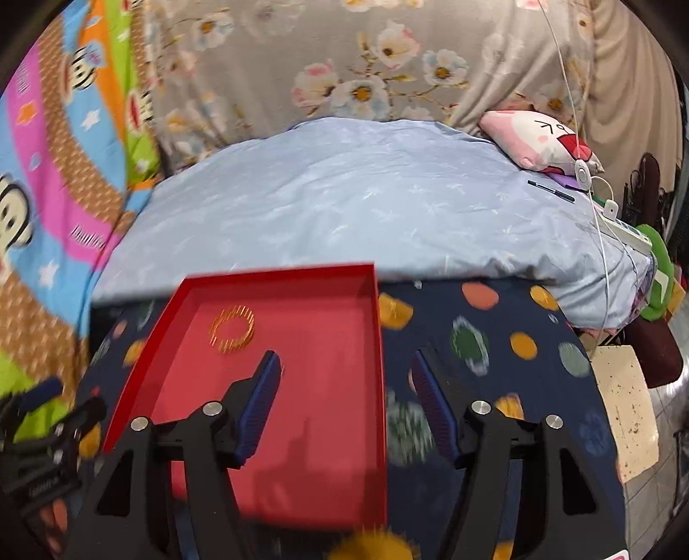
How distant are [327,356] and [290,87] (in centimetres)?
94.9

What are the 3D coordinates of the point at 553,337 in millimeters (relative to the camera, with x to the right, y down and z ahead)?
(239, 55, 236)

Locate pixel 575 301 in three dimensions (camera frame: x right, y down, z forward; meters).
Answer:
(0.352, 0.017, 0.296)

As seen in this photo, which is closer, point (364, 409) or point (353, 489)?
point (353, 489)

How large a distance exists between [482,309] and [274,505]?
0.934ft

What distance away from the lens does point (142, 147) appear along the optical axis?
615 millimetres

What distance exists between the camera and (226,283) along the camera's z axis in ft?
0.986

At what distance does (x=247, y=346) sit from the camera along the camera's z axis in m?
0.271

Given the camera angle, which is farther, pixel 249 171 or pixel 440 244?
pixel 249 171

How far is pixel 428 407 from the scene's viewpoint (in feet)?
0.296

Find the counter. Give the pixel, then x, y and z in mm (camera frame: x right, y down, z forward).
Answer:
(495, 345), at (155, 57, 242)

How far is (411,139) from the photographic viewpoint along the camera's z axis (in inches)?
29.67

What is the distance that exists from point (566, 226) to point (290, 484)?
0.568m

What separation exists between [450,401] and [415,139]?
88.4 cm

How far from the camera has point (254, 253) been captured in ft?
1.140

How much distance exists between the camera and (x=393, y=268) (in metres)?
0.306

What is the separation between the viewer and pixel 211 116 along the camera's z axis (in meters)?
0.786

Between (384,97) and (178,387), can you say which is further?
(384,97)
